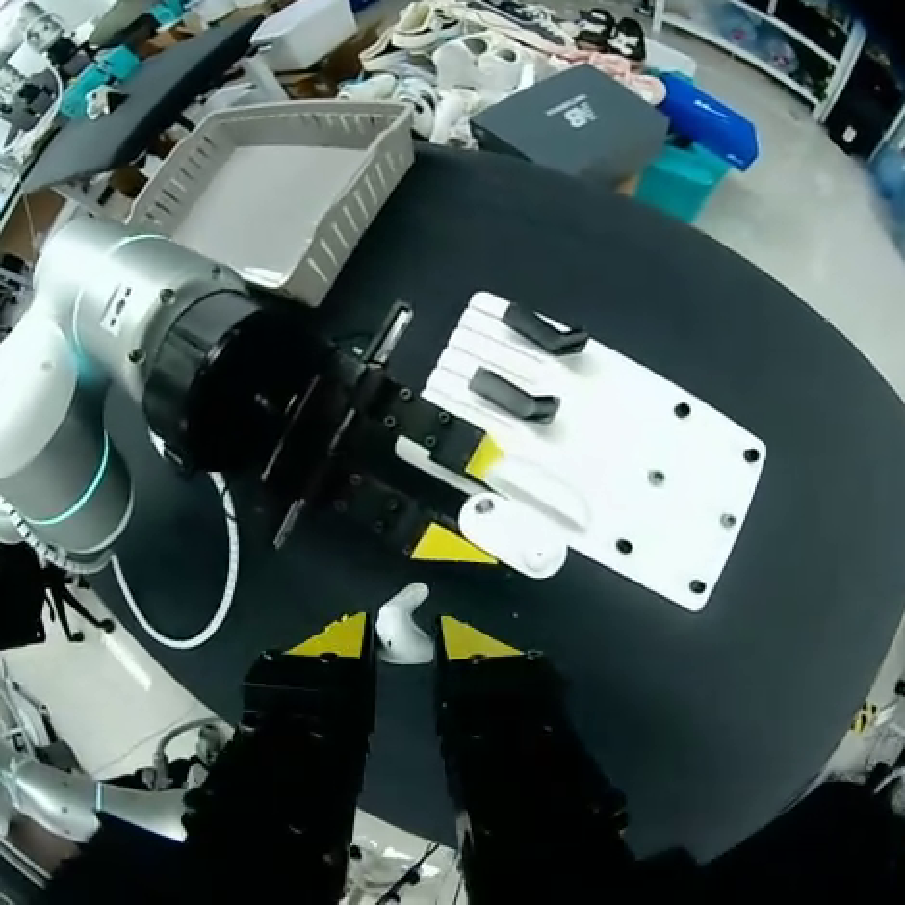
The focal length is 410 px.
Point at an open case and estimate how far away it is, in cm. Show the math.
Location: (522, 543)
Edges: (499, 558), (528, 509)
Span in pixels = √((528 − 499)² + (558 − 509)²) = 57 px
True span ≈ 2.4 cm
Depth = focal length × true span ÷ span in pixels = 410 × 2.4 ÷ 57 = 17.3 cm
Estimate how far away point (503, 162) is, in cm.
33.7
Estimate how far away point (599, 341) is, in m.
0.304
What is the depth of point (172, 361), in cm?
11.7
